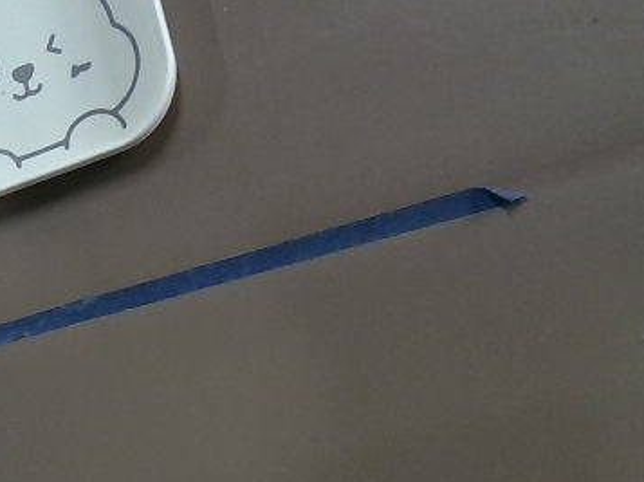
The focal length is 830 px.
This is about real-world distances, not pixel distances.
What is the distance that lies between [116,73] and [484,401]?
207 millimetres

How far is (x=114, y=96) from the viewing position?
14.32 inches

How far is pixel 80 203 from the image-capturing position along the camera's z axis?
0.366 m

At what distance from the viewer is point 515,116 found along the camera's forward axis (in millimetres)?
330

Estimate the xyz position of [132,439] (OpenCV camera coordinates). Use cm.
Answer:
(-8.2, 8.6, 35.2)

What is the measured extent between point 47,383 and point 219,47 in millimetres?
167

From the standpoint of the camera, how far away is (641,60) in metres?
0.322

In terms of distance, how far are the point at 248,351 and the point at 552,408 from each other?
0.393ft

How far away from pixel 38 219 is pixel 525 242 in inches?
8.27

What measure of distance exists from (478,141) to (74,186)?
174mm

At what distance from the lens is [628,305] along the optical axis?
1.038 feet

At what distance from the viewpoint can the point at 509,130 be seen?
1.083ft

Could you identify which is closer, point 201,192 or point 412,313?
point 412,313

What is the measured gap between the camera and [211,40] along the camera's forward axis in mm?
359

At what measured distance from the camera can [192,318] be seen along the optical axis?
351mm

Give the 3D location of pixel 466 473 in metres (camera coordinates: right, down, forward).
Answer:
(0.055, 0.089, 0.323)

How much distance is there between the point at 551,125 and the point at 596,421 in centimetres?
11.1

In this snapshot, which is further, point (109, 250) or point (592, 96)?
point (109, 250)

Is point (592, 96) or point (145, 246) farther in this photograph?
point (145, 246)

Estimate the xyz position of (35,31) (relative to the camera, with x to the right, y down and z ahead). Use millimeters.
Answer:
(-131, -96, 375)

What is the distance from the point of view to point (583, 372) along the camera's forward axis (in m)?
0.318
